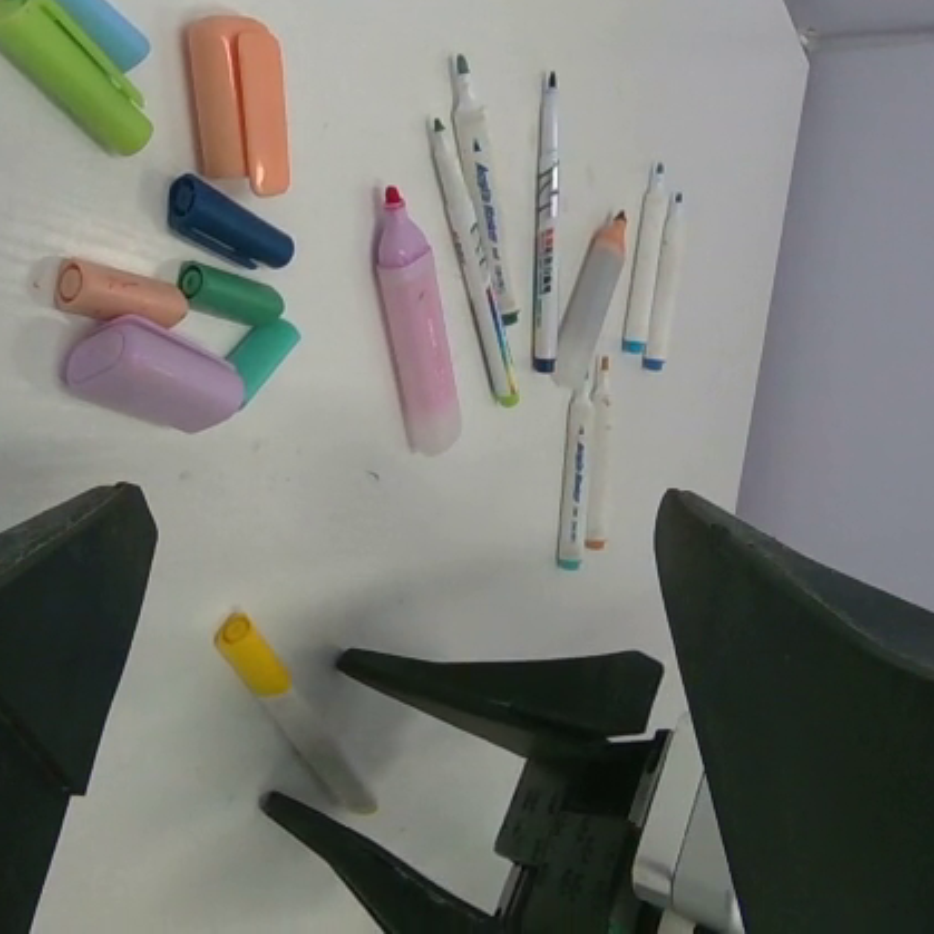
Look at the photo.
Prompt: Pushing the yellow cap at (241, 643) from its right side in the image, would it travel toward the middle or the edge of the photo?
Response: The edge.

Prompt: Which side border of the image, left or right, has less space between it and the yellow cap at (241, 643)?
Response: Left.

